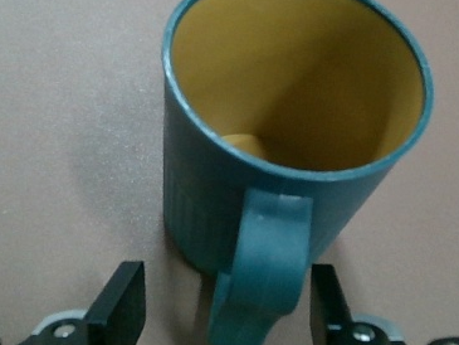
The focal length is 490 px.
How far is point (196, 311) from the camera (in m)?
0.188
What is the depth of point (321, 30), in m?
0.181
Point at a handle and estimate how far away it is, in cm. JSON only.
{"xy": [260, 290], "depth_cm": 11.8}
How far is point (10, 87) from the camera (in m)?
0.234
